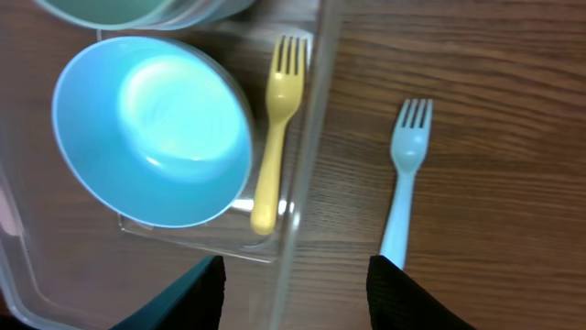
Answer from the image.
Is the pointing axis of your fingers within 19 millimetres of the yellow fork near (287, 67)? no
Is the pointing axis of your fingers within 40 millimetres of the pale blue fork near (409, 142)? no
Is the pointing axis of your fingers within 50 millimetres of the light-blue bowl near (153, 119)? no
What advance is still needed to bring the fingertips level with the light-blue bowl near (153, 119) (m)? Approximately 0.138 metres.
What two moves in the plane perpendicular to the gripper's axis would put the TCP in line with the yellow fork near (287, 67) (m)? It's 0.003 metres left and 0.046 metres up in the gripper's frame.
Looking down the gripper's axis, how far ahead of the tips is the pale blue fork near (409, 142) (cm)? About 12.9 centimetres along the axis.
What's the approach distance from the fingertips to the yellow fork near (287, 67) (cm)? I'd say 14.4 centimetres.
